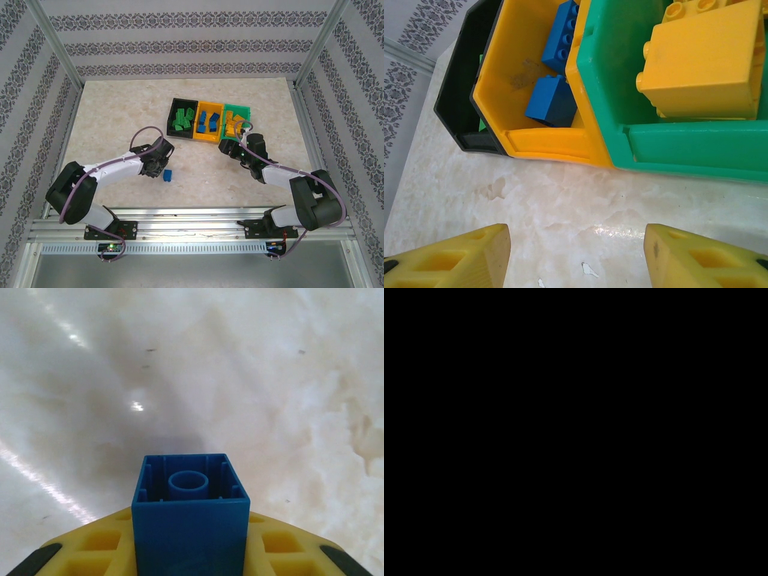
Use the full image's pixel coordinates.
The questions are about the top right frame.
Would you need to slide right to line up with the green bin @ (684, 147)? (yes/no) Yes.
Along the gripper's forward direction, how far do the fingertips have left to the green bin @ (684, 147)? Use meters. 0.028 meters.
